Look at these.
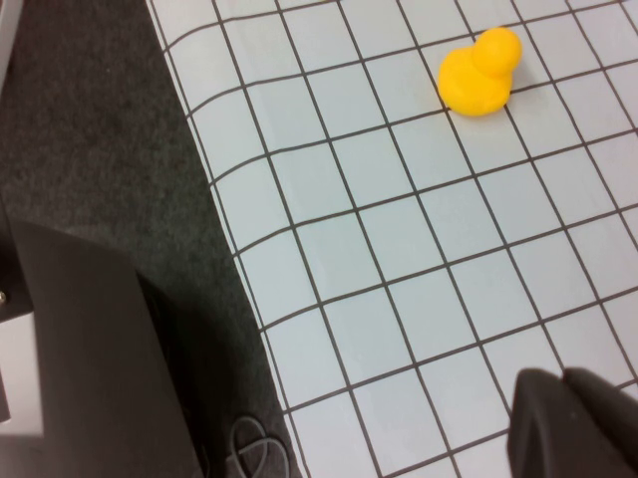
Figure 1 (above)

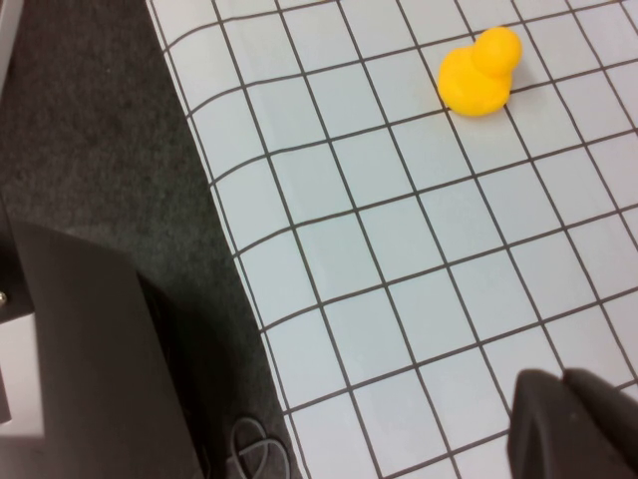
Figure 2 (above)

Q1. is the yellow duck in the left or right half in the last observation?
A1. Right.

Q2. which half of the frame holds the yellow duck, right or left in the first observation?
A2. Right.

